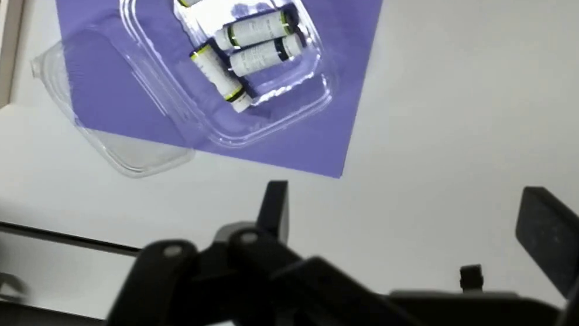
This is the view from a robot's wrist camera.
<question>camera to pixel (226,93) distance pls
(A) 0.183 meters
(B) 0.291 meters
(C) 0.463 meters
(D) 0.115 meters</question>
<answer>(C) 0.463 meters</answer>
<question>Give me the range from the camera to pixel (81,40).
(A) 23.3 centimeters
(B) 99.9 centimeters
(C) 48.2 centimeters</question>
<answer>(C) 48.2 centimeters</answer>
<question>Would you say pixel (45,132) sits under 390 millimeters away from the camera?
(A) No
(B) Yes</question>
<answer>(A) No</answer>
